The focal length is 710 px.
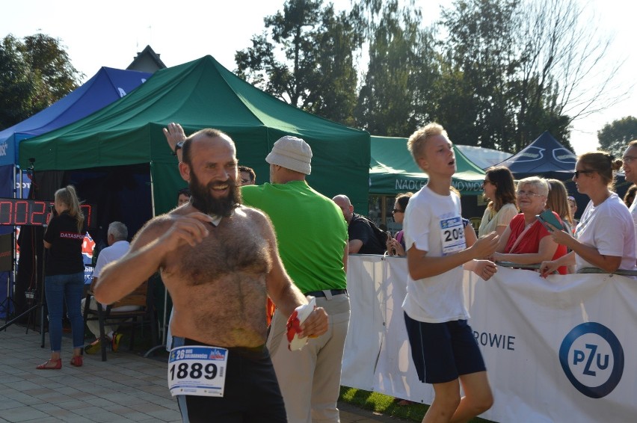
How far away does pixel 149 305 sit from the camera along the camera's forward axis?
30.0ft

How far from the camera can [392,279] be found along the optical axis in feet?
20.9

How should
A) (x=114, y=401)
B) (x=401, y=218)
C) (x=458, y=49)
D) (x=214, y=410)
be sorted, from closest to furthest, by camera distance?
(x=214, y=410)
(x=114, y=401)
(x=401, y=218)
(x=458, y=49)

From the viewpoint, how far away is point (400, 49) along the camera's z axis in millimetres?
47812

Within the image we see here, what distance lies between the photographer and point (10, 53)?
83.0ft

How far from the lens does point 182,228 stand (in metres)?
2.46

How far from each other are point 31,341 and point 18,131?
11.8 feet

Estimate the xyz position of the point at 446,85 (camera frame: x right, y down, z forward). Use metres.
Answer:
(8.56, -8.41, 47.47)

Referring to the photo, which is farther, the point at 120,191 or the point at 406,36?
the point at 406,36

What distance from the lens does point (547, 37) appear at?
3984cm

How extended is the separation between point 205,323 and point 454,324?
1.74 meters

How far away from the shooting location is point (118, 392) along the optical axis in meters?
6.96

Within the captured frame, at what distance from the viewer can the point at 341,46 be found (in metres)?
49.2

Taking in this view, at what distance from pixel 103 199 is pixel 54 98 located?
21.6m

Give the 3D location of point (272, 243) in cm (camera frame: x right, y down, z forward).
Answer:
(-20, 14, 308)

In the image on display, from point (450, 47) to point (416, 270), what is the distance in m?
45.1

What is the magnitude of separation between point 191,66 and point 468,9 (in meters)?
37.4

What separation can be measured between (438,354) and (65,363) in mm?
5948

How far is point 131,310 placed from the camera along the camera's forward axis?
29.8ft

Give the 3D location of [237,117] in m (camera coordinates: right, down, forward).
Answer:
(-1.09, -1.26, 9.52)

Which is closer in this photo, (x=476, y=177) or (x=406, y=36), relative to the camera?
(x=476, y=177)

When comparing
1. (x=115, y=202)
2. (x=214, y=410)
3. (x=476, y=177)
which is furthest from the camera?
(x=476, y=177)

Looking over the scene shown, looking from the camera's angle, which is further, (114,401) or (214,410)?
(114,401)
